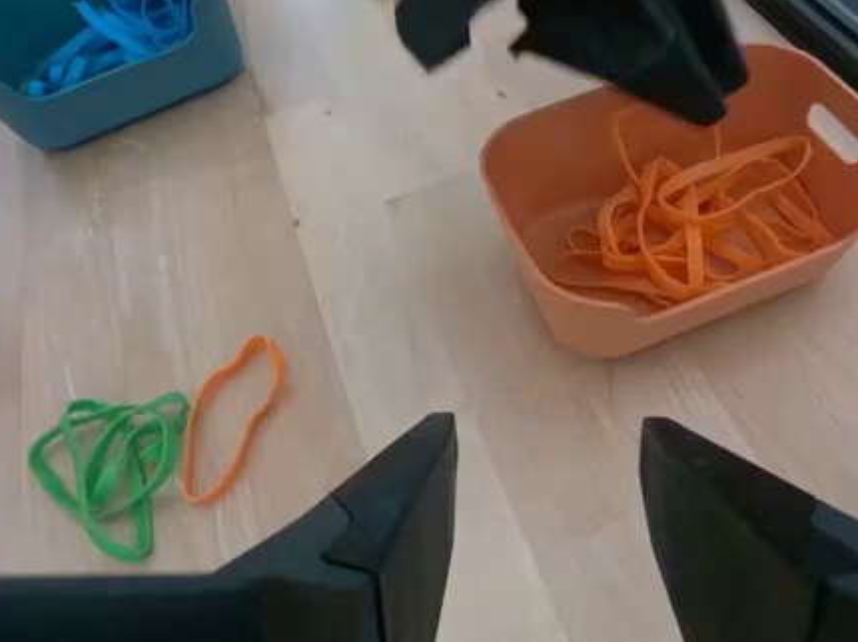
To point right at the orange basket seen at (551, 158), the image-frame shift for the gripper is up.
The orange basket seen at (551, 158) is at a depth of 0.28 m.
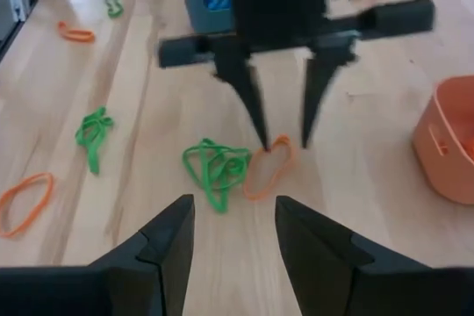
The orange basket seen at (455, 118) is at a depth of 0.26 m.
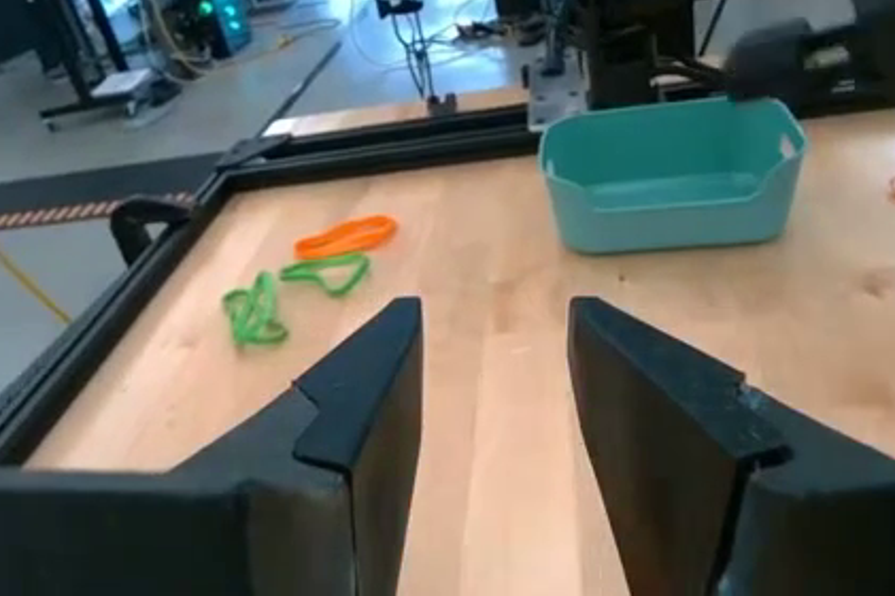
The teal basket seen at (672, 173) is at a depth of 0.48 m.
